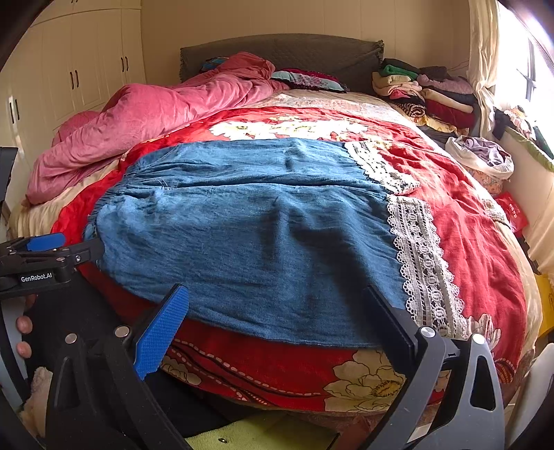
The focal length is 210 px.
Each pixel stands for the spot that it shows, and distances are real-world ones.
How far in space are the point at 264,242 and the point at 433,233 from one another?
21.0cm

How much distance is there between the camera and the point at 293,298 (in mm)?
179

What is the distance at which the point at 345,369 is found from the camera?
0.152 metres

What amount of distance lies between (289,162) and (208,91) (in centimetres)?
65.6

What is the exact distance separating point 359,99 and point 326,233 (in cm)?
137.9

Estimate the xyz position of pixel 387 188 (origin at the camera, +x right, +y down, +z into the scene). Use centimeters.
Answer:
(16.4, -5.8, 27.7)

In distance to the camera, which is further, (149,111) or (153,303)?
(149,111)

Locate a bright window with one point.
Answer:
(533, 69)

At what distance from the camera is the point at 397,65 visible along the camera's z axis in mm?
1165

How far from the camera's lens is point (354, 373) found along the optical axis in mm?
149

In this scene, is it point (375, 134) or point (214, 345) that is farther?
point (375, 134)

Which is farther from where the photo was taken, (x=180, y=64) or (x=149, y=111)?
(x=180, y=64)

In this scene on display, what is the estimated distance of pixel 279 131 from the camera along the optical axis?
47.1 centimetres

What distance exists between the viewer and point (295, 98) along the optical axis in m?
1.031

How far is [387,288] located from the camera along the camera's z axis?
17.2 centimetres

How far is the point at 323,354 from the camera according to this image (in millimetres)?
156

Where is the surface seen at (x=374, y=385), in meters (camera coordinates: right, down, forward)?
(0.095, 0.148, 0.144)

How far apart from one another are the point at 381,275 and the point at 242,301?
0.422 ft
